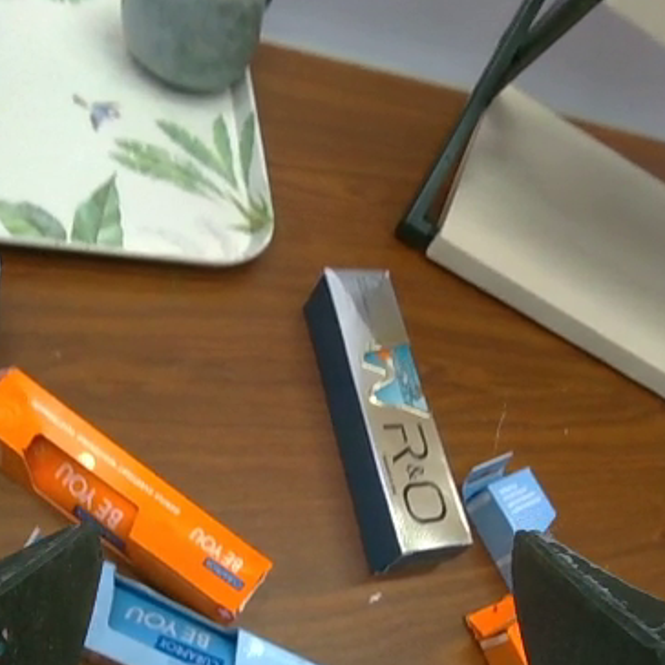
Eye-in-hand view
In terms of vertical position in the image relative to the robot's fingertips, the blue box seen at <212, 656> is further down.
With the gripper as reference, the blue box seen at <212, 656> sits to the left.
